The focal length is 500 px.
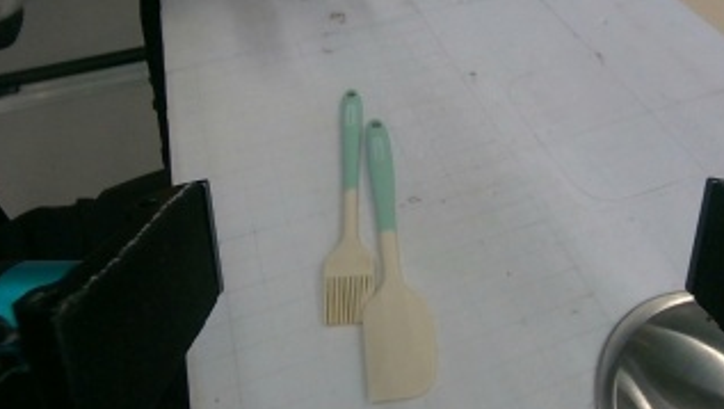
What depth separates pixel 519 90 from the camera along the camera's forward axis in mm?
408

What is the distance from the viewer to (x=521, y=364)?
278 millimetres

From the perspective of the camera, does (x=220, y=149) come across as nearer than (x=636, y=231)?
No

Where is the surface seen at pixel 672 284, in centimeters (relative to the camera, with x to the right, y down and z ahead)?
(19.3, 5.0, 29.6)

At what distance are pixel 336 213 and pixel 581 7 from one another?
33.5cm

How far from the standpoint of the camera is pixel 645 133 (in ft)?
1.210

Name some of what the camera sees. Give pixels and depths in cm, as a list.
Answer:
- steel utensil stand (690, 385): 25.9 cm
- pastry brush (350, 213): 34.3 cm
- cream spatula (387, 247): 32.8 cm

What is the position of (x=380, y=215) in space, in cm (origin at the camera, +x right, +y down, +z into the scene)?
(1.3, 0.7, 34.3)

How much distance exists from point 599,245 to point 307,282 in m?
0.191

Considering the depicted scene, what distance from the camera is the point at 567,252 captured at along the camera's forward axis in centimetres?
31.6

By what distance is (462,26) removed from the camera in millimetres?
467

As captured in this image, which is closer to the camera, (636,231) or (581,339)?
(581,339)

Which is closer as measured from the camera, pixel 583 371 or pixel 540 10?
pixel 583 371

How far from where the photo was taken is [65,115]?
1382 mm

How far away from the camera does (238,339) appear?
30.3cm

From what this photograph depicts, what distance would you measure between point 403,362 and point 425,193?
0.397 ft

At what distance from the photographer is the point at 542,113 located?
391 mm

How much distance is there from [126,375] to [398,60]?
410 mm
